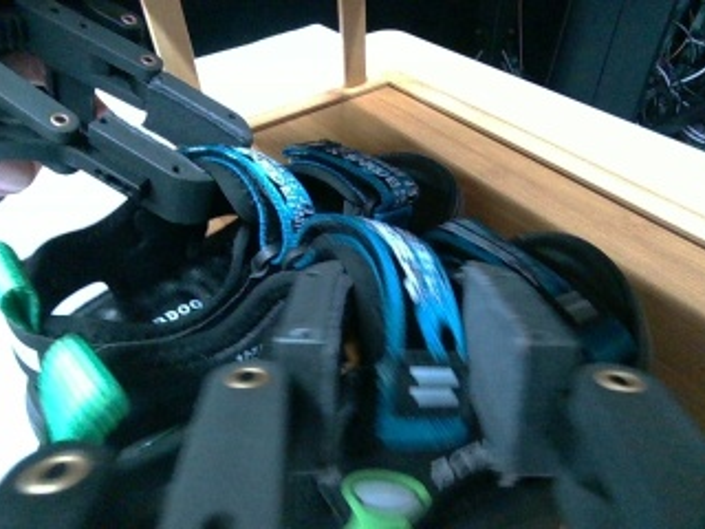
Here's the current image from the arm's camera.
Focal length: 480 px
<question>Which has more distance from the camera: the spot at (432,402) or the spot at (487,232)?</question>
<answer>That would be the spot at (487,232).</answer>
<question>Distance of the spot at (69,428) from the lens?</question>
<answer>8.3cm or so.</answer>
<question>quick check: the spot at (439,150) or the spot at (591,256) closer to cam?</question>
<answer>It looks like the spot at (591,256) is nearer.</answer>
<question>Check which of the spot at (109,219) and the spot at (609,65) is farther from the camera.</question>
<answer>The spot at (609,65) is deeper.</answer>
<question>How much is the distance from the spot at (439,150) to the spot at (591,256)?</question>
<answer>Roughly 18.0cm.</answer>
